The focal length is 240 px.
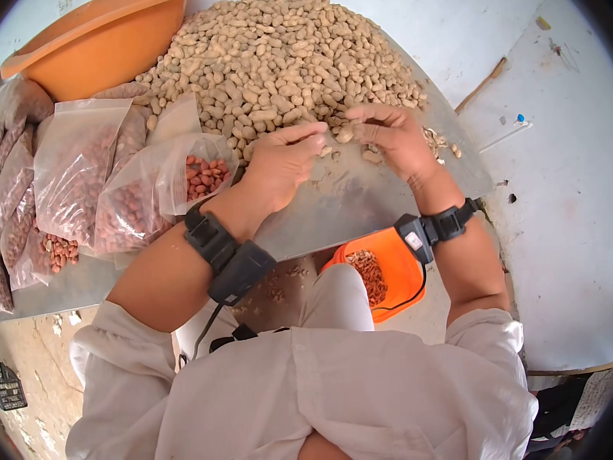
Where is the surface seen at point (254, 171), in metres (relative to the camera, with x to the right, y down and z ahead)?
(-0.055, -0.064, 0.243)

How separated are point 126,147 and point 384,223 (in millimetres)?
408

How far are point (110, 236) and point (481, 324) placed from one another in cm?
45.9

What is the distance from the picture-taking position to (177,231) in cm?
21.2

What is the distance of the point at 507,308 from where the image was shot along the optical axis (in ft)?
0.706

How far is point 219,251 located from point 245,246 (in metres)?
0.030

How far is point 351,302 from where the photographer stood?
22.37 inches

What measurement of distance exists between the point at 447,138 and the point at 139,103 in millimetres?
631

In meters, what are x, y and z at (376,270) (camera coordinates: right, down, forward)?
(0.325, 0.189, 1.050)

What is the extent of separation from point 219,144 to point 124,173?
137 mm

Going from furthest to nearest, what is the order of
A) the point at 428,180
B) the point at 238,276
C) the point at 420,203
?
the point at 420,203 > the point at 428,180 > the point at 238,276

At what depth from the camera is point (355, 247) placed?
41.23 inches

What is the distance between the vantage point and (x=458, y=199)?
0.809 ft

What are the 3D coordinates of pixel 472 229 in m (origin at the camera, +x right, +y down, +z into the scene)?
(0.210, -0.001, 0.243)

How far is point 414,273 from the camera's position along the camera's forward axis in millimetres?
915

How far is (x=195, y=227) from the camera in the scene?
0.688ft

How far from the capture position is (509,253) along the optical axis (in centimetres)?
143.1

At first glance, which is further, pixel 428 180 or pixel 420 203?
pixel 420 203

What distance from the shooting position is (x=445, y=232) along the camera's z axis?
0.253 metres

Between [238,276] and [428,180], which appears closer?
[238,276]

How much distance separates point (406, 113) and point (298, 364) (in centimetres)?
30.6

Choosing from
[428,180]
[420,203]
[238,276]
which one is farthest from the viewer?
[420,203]
